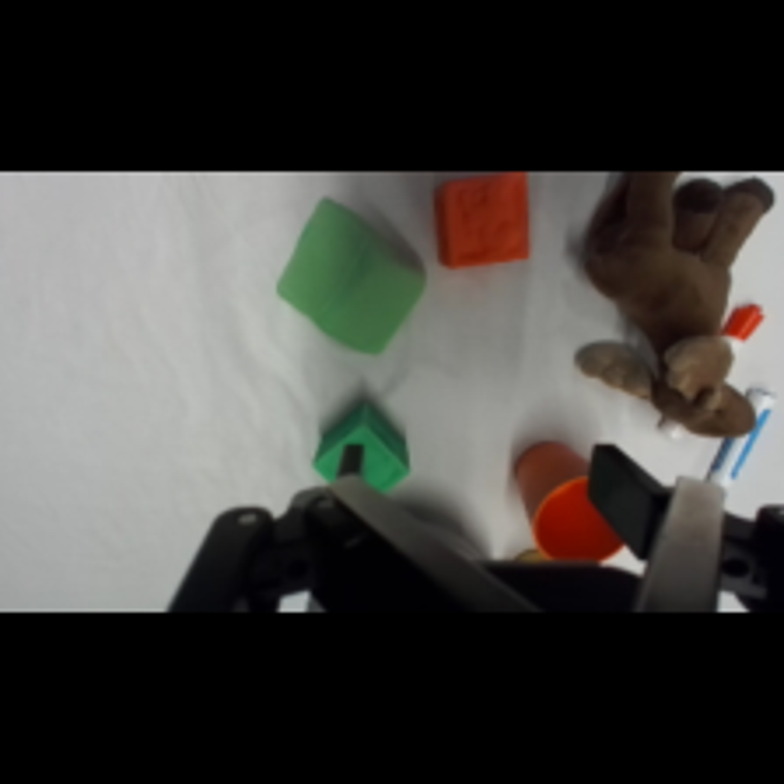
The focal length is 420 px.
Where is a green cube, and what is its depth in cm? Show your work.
Position in the image: (348, 281)
Endpoints: (299, 245), (405, 319)
Size in pixels = sqrt((405 - 299)**2 + (319 - 245)**2) = 129 px
Physical size ~ 9.7 cm
Depth = focal length * physical size / size in pixels = 420 * 9.7 / 129 = 31.6 cm
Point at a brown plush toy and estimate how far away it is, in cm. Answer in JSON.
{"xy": [666, 260], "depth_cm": 28.6}
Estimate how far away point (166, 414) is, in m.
0.37
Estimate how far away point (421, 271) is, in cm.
33.9
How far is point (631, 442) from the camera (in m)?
0.39
